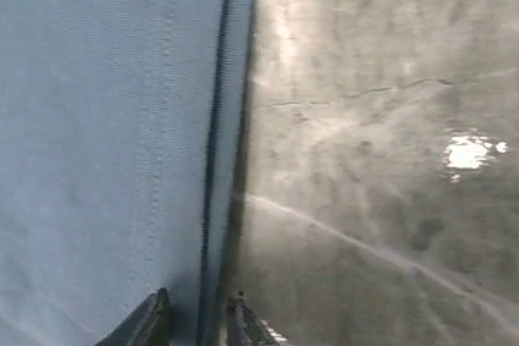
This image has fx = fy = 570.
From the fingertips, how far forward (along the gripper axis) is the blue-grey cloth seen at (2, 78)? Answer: About 8.3 cm along the axis.
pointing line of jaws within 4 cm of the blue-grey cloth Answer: no
